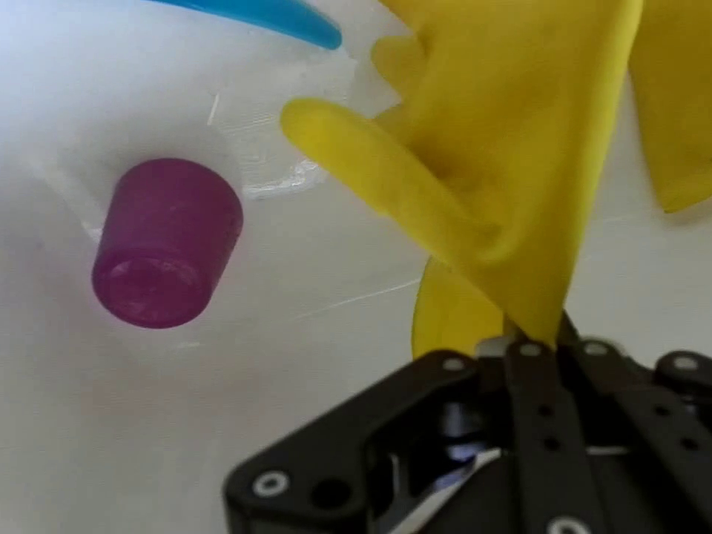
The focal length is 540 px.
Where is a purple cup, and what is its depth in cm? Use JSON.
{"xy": [166, 245], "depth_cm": 27.6}
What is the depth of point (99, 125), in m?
0.307
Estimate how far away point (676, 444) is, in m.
0.088
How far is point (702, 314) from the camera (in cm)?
48.1
